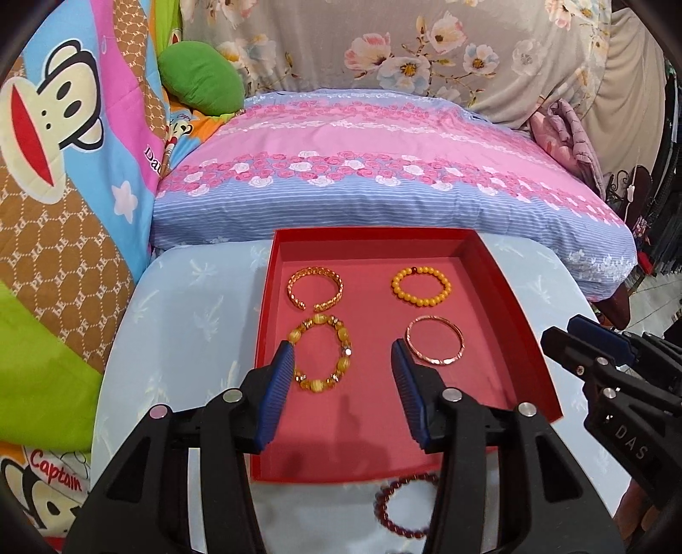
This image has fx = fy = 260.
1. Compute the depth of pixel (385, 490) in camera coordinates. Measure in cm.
~15cm
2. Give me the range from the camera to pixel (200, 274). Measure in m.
~0.30m
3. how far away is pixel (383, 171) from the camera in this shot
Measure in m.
~0.41m
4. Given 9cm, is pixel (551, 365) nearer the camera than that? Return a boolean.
false
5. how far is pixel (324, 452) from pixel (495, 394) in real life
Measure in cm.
~17cm
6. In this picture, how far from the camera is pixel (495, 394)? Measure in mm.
~203mm
